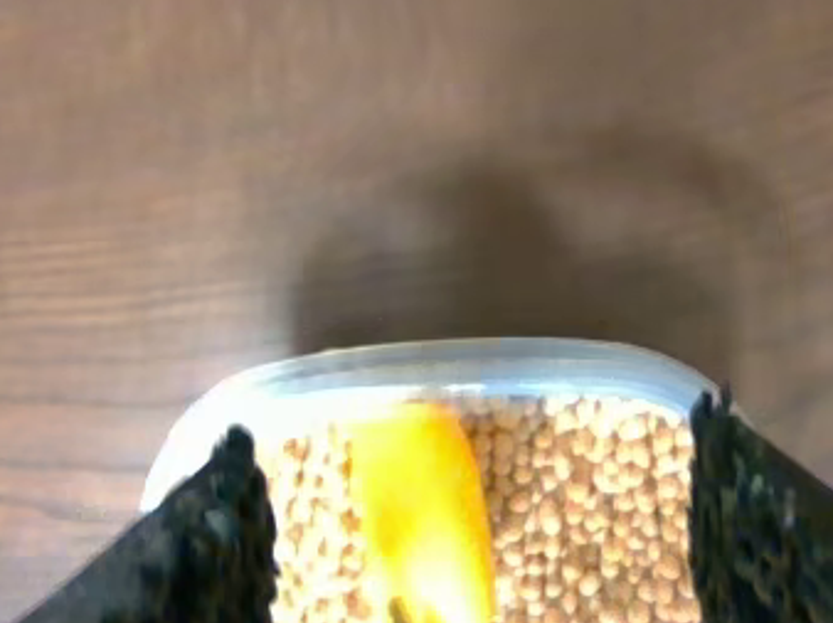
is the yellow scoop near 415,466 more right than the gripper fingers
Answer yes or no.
No.
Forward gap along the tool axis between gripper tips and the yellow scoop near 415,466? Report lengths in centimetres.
~8.8 centimeters.
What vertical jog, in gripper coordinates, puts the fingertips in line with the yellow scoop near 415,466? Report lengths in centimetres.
7.5 centimeters down.
